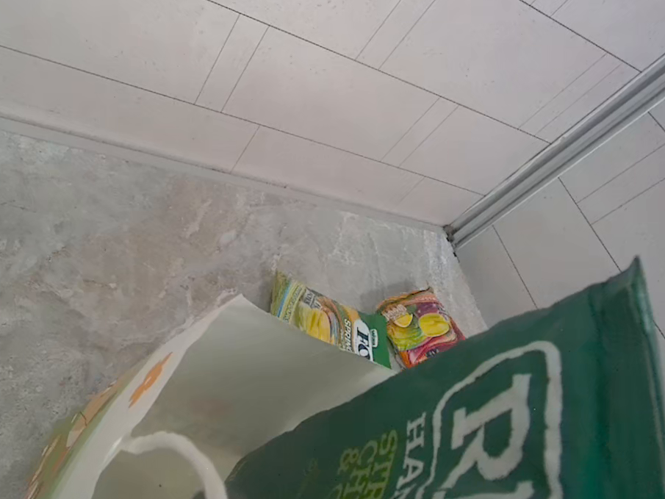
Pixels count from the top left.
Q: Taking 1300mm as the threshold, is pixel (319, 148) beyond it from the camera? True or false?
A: false
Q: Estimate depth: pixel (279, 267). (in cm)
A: Somewhere near 60.4cm.
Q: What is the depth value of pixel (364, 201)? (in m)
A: About 0.807m from the camera.
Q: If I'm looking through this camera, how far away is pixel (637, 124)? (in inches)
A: Roughly 29.8in from the viewpoint.
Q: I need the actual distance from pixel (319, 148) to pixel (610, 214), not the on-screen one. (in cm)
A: 39.9cm or so.
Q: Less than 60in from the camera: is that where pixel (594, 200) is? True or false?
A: true
